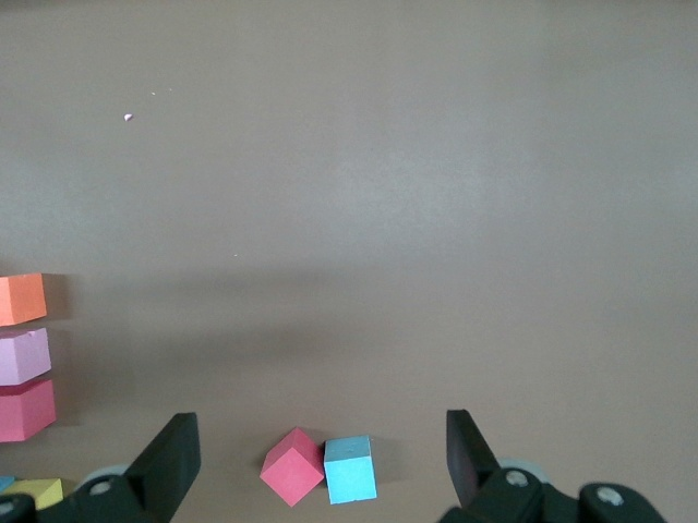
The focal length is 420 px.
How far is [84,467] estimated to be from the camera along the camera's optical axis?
0.593 meters

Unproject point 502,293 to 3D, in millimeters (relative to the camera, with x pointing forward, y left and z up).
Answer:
(586, -209, -42)

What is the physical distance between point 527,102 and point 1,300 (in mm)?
712

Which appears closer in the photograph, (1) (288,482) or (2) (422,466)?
(1) (288,482)

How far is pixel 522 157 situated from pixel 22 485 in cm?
82.5

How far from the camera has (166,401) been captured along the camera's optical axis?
588mm

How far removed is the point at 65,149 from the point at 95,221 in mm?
102

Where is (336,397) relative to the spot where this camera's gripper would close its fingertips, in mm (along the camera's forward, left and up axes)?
(429, 10, -129)

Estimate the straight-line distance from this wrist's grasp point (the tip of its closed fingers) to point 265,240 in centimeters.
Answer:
43.2

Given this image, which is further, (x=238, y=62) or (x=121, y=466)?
(x=121, y=466)

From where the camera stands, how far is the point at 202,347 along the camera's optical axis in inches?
22.92

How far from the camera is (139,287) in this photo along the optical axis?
57.4 cm

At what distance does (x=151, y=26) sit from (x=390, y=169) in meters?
0.365

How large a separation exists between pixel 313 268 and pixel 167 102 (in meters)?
0.293

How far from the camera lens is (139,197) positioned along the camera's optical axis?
0.564m

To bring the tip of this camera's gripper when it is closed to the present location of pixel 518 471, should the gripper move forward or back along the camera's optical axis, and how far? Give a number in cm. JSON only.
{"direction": "back", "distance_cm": 5.7}

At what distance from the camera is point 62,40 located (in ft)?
1.790

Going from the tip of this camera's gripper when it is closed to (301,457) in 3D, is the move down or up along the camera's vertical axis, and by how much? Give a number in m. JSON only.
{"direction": "down", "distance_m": 0.190}

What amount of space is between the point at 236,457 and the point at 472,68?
2.063 feet

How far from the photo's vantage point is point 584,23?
0.557m

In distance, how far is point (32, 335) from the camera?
548mm

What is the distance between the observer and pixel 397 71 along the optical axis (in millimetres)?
558

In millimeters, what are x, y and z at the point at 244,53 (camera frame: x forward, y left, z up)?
(552, 140, 276)

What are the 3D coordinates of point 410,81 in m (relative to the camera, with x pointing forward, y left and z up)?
(0.559, -0.078, 0.242)

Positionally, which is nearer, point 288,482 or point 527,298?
point 288,482
